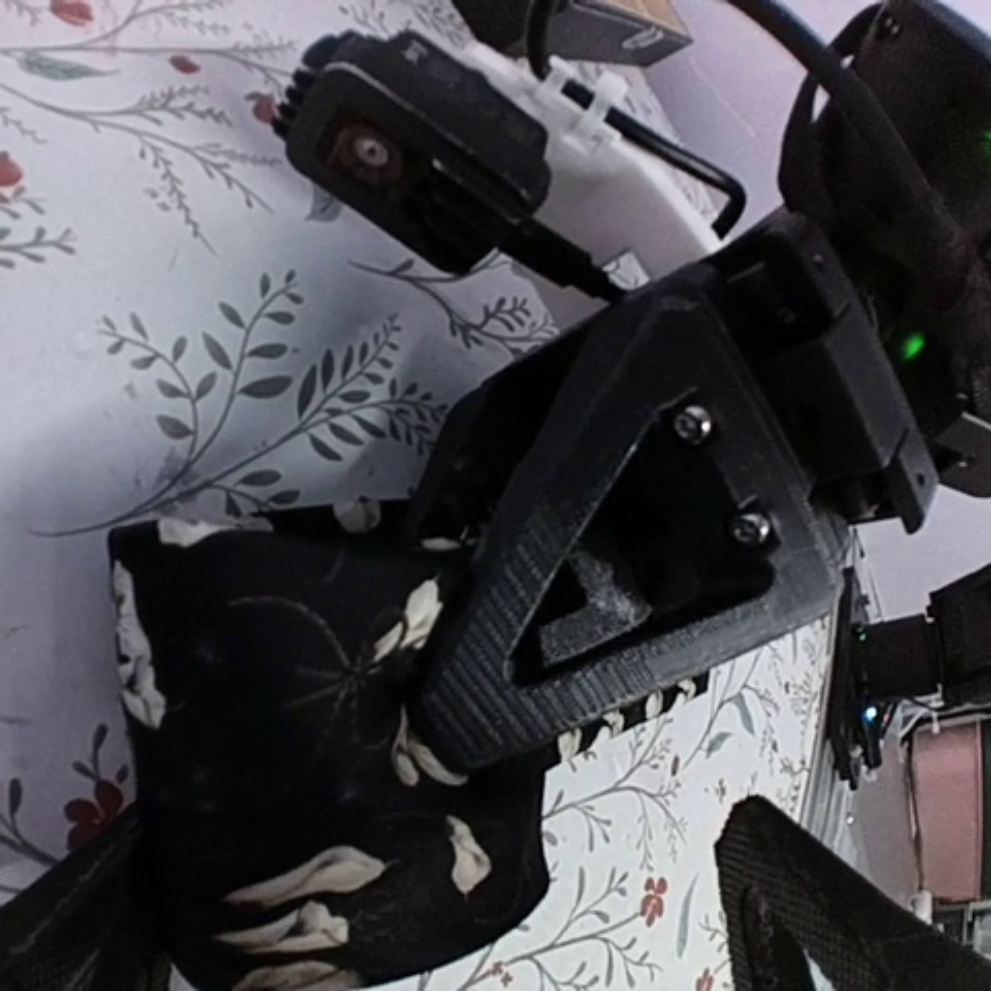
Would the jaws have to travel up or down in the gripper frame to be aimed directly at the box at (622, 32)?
Up
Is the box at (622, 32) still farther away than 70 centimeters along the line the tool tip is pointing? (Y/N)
N
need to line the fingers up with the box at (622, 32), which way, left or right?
Right
